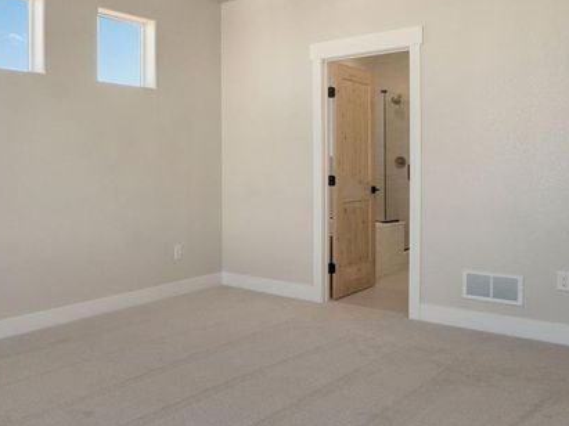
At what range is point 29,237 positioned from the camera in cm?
423

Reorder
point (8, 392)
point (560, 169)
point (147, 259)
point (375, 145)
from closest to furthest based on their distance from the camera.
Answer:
point (8, 392), point (560, 169), point (147, 259), point (375, 145)

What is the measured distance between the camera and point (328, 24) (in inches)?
202

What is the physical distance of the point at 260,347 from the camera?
13.0 feet

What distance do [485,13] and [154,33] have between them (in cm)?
274

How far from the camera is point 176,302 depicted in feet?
17.0

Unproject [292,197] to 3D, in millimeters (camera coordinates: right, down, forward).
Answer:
(56, -156, 5481)

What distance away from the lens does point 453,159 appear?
180 inches

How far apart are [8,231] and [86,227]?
67 centimetres

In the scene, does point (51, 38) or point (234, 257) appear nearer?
point (51, 38)

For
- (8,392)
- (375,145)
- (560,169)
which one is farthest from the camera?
(375,145)

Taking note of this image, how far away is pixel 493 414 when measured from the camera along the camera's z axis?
2.99 m

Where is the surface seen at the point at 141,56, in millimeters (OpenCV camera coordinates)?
(-1304, -1429, 5206)

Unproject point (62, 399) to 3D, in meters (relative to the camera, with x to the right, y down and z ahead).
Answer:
(-1.16, 0.96, 3.03)

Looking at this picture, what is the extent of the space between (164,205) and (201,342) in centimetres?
168

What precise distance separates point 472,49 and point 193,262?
10.1ft

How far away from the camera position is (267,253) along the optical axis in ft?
18.6

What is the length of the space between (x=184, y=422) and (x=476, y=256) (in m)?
2.62

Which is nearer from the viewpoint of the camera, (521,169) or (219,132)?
(521,169)

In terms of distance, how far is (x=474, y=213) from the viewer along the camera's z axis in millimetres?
4507

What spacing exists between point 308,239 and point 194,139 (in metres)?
1.45

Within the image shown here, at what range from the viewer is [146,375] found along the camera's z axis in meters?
3.39
